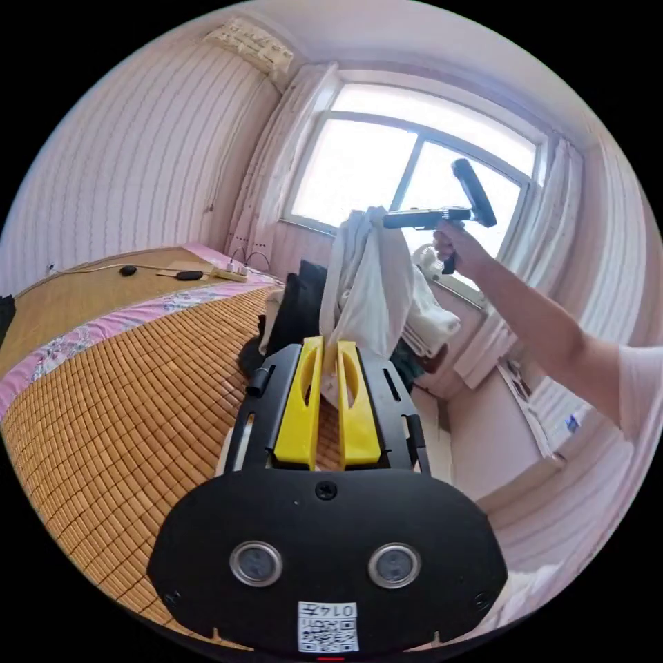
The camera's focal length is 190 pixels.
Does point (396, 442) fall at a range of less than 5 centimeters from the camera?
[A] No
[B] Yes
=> A
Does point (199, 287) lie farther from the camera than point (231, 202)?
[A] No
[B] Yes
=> A
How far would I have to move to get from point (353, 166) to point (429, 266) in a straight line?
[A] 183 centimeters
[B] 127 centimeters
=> B
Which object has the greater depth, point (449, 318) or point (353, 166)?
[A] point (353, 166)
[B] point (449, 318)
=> A
